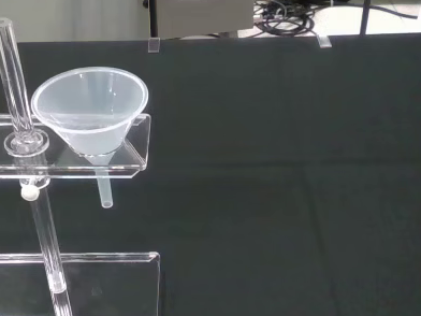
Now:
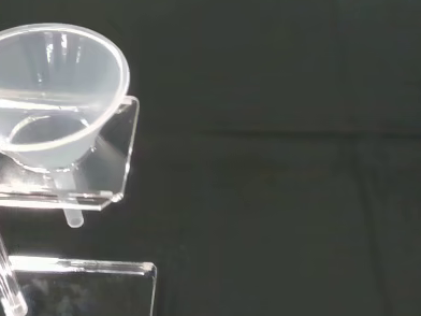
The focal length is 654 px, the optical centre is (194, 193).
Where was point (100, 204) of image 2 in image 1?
[131, 174]
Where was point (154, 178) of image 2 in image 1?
[152, 198]
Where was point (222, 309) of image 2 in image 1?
[210, 280]
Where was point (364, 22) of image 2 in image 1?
[305, 86]
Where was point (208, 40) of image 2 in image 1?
[187, 103]
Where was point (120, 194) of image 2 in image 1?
[145, 165]
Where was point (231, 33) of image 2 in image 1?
[204, 98]
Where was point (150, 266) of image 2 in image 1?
[155, 254]
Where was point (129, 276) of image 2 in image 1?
[139, 263]
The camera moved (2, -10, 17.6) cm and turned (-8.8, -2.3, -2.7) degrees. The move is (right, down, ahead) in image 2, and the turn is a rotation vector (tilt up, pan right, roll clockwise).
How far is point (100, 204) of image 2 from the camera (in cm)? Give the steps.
In image 1: (131, 174)
Lens distortion: small
Corrected for the turn = (131, 174) rotated by (8.8, 2.3, 2.7) degrees = (160, 70)
Parallax in y = 70 - 204 = -134 px
Pixels from centre = 70 - 193 = -123 px
Depth = (focal length * move down - pixels from centre * move ahead) / parallax = (654 * (-10) - (-123) * 17.6) / (-134) = (-6540 - (-2164.8)) / (-134) = -4375.2 / (-134) = 32.7 cm
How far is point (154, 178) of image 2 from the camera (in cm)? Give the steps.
In image 1: (152, 198)
Lens distortion: small
Corrected for the turn = (152, 198) rotated by (8.8, 2.3, 2.7) degrees = (180, 96)
Parallax in y = 96 - 178 = -82 px
Pixels from centre = 96 - 193 = -97 px
Depth = (focal length * move down - pixels from centre * move ahead) / parallax = (654 * (-10) - (-97) * 17.6) / (-82) = (-6540 - (-1707.2)) / (-82) = -4832.8 / (-82) = 58.9 cm
